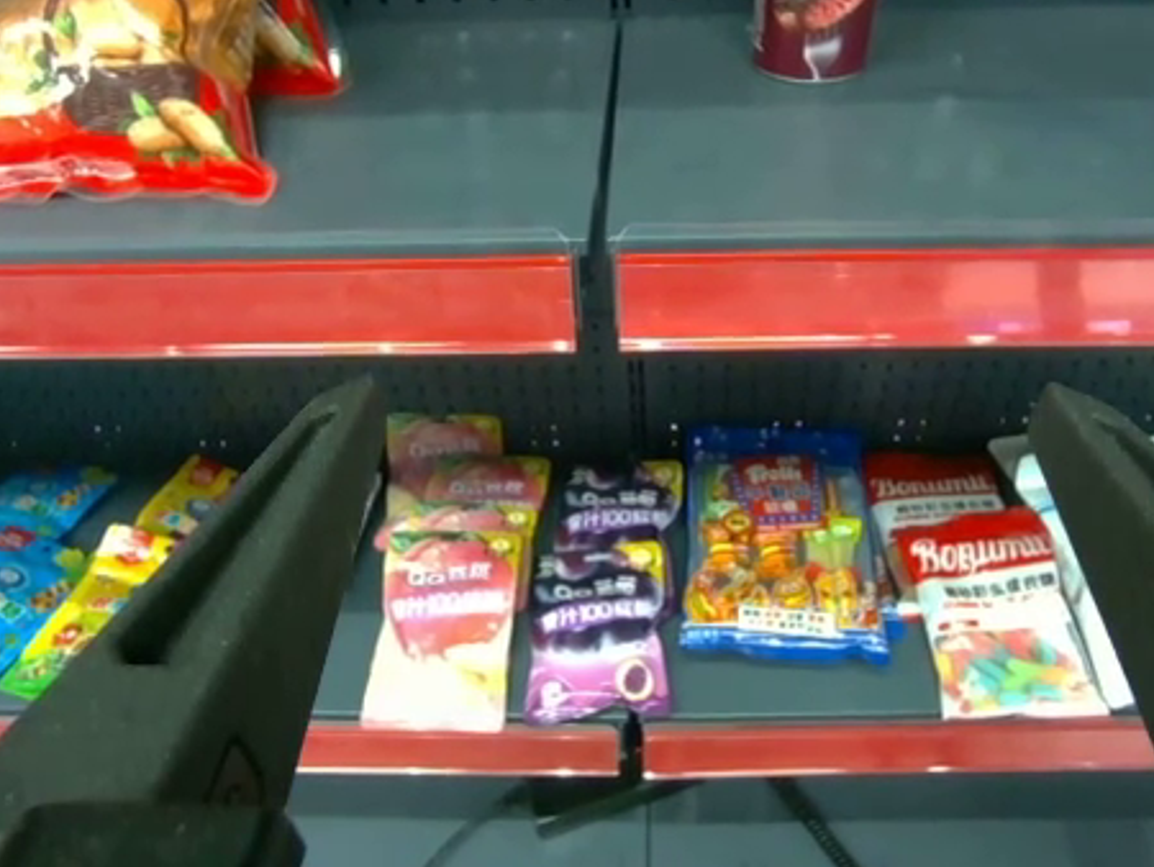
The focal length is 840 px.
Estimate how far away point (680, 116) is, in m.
0.440
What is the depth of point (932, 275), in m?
0.340
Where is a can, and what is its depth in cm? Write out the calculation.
Location: (796, 39)
Edges: (755, 26), (873, 26)
Size in the image = 873 - 755 = 118 px
True size: about 6.4 cm
Distance = focal length * true size / size in the image = 840 * 6.4 / 118 = 45.6 cm
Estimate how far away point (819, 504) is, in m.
0.734
